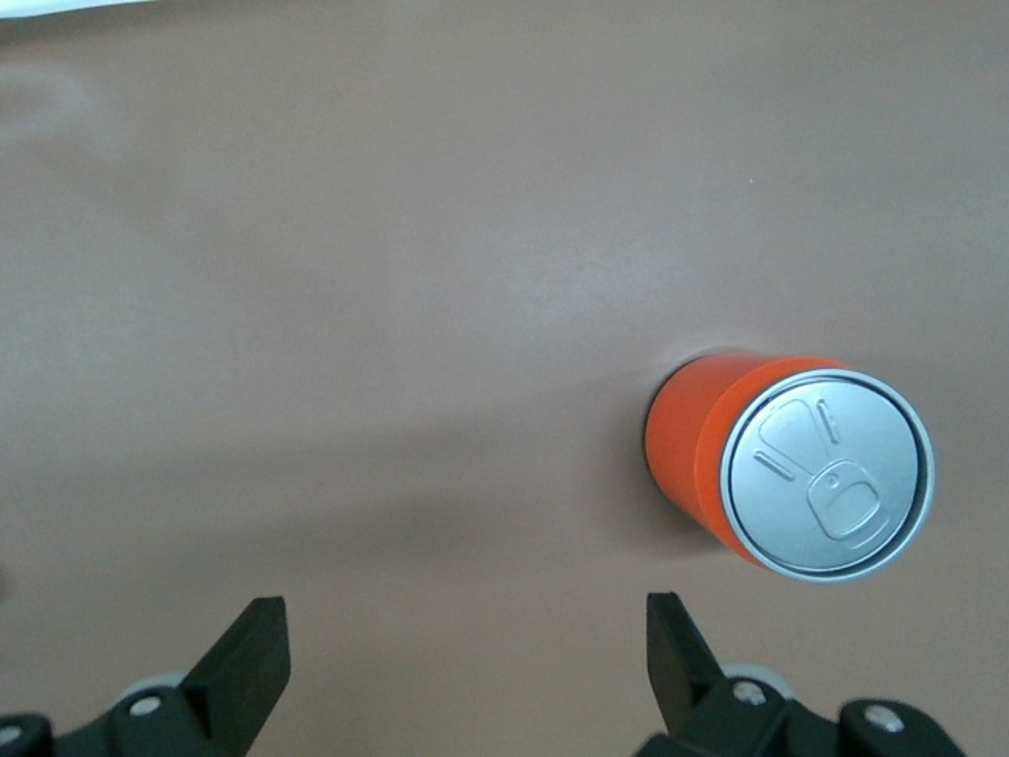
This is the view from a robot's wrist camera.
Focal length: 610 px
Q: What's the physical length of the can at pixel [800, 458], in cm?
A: It comes to about 24.6 centimeters.
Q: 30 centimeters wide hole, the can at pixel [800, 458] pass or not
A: yes
